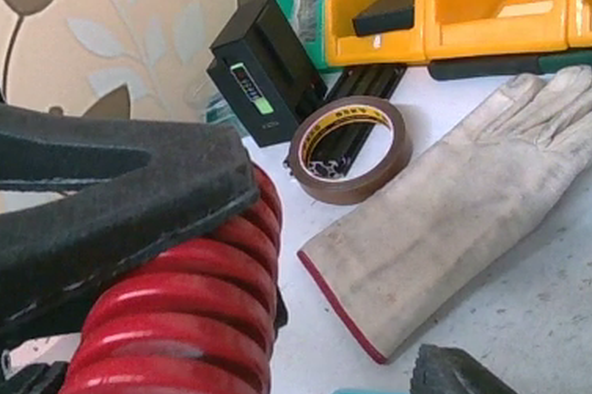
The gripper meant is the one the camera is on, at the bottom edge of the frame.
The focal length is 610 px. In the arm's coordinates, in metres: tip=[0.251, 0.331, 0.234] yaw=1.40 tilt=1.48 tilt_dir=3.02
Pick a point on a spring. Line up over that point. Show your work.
Spring: pixel (176, 355)
Where the gripper would land: (232, 383)
Error right in the image: about 0.004 m
Error up in the image: about -0.010 m, ignoring height (the point only appears above the landing spot because of the viewpoint)
Image right, in the arm's axes = (cos(yaw), sin(yaw)) = (cos(1.40), sin(1.40)) = (0.170, 0.985)
Image up, in the arm's axes = (-sin(yaw), cos(yaw)) = (-0.985, 0.170)
Move = error right * image right + error up * image up = 0.004 * (0.170, 0.985) + (-0.010) * (-0.985, 0.170) = (0.011, 0.002) m
Target = tip + move = (0.251, 0.331) + (0.011, 0.002) = (0.262, 0.333) m
Distance to move = sqrt(0.011^2 + 0.002^2) = 0.011 m
Lined up already (within 0.02 m)? 0.011 < 0.02, so yes
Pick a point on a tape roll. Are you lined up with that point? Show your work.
Tape roll: pixel (355, 149)
Where the gripper would land: (232, 383)
Error right in the image: about -0.009 m, ignoring height (the point only appears right of the landing spot because of the viewpoint)
Error up in the image: about 0.393 m
Image right, in the arm's axes = (cos(yaw), sin(yaw)) = (cos(1.40), sin(1.40)) = (0.170, 0.985)
Image up, in the arm's axes = (-sin(yaw), cos(yaw)) = (-0.985, 0.170)
Move = error right * image right + error up * image up = -0.009 * (0.170, 0.985) + 0.393 * (-0.985, 0.170) = (-0.389, 0.058) m
Target = tip + move = (0.251, 0.331) + (-0.389, 0.058) = (-0.138, 0.389) m
Distance to move = sqrt((-0.389)^2 + 0.058^2) = 0.393 m
Lined up (within 0.02 m)? 0.393 >= 0.02, so no
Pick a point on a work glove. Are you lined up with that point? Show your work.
Work glove: pixel (482, 193)
Where the gripper would land: (232, 383)
Error right in the image: about 0.061 m
Error up in the image: about 0.252 m
Image right, in the arm's axes = (cos(yaw), sin(yaw)) = (cos(1.40), sin(1.40)) = (0.170, 0.985)
Image up, in the arm's axes = (-sin(yaw), cos(yaw)) = (-0.985, 0.170)
Move = error right * image right + error up * image up = 0.061 * (0.170, 0.985) + 0.252 * (-0.985, 0.170) = (-0.238, 0.103) m
Target = tip + move = (0.251, 0.331) + (-0.238, 0.103) = (0.013, 0.434) m
Distance to move = sqrt((-0.238)^2 + 0.103^2) = 0.259 m
Lined up (within 0.02 m)? 0.259 >= 0.02, so no
